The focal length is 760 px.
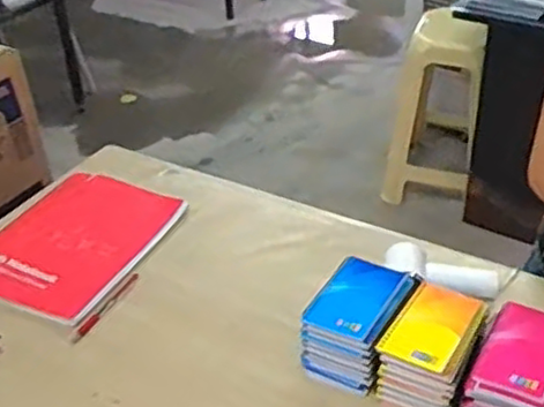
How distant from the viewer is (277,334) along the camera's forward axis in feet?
3.54

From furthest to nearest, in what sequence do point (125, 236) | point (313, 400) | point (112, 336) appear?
1. point (125, 236)
2. point (112, 336)
3. point (313, 400)

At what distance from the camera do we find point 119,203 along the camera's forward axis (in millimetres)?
1357

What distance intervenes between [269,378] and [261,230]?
1.117 ft

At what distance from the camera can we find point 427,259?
113.2 centimetres

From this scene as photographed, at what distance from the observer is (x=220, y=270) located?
1.21 meters

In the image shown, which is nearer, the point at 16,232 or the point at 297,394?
the point at 297,394

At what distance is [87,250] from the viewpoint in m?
1.25

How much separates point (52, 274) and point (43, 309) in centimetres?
6.3

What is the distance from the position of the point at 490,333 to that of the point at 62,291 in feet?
2.11

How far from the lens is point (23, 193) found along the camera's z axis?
1535 millimetres

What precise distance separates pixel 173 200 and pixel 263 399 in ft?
1.59

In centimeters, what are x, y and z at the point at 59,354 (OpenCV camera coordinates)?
(-29.0, 20.9, 109.1)

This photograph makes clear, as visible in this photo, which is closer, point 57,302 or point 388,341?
point 388,341

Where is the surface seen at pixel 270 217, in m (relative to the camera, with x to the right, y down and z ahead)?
(0.000, 0.024, 1.328)

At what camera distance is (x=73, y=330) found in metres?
1.12

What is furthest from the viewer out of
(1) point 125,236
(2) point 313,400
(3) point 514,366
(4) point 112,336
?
(1) point 125,236

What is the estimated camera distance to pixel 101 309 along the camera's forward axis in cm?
115.4

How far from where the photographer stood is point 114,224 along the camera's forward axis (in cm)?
130.0

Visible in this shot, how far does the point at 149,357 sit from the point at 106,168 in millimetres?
516

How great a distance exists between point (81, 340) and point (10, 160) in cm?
52.9

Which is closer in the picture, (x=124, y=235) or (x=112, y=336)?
(x=112, y=336)

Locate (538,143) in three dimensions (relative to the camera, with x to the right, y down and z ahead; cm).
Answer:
(36.3, -8.2, 99.7)
